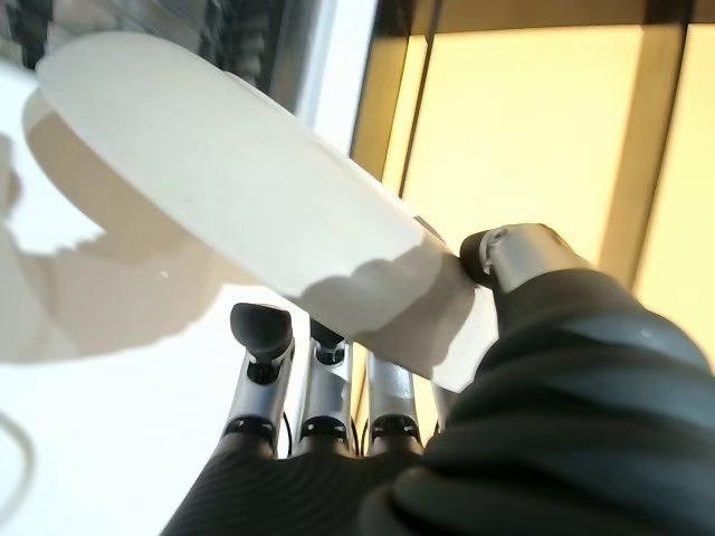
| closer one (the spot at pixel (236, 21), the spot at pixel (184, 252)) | spot at pixel (184, 252) |
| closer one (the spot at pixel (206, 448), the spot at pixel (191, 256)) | spot at pixel (191, 256) |
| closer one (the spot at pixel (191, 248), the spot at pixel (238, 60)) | spot at pixel (191, 248) |
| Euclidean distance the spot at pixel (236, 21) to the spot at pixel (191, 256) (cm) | 20 |
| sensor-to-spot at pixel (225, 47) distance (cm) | 28 |
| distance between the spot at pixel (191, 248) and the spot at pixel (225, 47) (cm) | 17 |
